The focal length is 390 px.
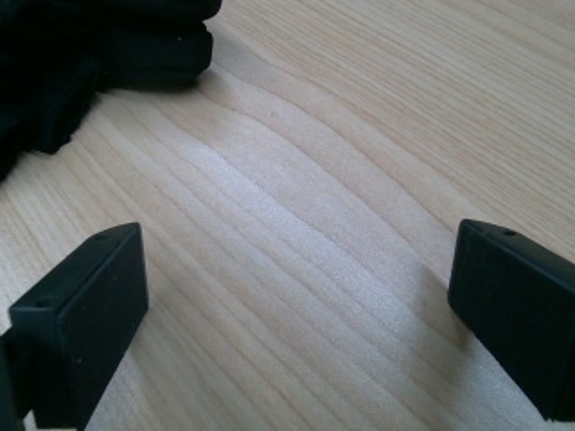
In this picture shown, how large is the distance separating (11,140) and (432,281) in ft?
0.430

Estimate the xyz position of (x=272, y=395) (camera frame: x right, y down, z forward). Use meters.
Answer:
(-0.004, 0.042, 0.092)

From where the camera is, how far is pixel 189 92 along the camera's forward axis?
0.135 m

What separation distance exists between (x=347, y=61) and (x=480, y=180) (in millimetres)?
64

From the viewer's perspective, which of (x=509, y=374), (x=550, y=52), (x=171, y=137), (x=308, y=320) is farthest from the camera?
(x=550, y=52)

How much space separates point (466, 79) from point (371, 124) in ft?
0.143

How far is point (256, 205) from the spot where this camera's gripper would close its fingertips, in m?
0.015

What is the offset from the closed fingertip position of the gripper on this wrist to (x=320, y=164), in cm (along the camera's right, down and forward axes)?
(0.8, -2.3, 1.1)

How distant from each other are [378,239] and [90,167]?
3.54 inches

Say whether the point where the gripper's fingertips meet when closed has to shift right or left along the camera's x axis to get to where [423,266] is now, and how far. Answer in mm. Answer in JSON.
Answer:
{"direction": "right", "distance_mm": 35}

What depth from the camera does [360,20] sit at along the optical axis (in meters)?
0.159

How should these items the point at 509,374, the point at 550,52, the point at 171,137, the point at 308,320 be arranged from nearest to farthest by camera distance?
the point at 509,374 → the point at 308,320 → the point at 171,137 → the point at 550,52

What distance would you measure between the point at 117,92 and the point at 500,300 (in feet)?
0.426

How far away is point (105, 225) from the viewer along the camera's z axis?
0.359ft

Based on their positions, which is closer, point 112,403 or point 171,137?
point 112,403

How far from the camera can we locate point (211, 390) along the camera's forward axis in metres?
0.091

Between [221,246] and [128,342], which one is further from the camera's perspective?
[221,246]

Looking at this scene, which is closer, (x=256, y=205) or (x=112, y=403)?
(x=112, y=403)

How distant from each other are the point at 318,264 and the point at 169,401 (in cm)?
5.0

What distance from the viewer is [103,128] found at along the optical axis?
0.413 feet

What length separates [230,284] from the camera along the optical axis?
10.4cm

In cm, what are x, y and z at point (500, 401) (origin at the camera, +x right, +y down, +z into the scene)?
(5.0, 4.4, 9.4)

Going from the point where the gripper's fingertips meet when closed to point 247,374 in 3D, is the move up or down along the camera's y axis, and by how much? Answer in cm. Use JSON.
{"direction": "down", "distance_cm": 3.2}

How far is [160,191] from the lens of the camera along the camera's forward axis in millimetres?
116

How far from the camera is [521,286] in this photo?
0.070 meters

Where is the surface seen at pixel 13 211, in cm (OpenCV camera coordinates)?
(-8.0, -0.1, 10.9)

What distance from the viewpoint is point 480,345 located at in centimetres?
10.0
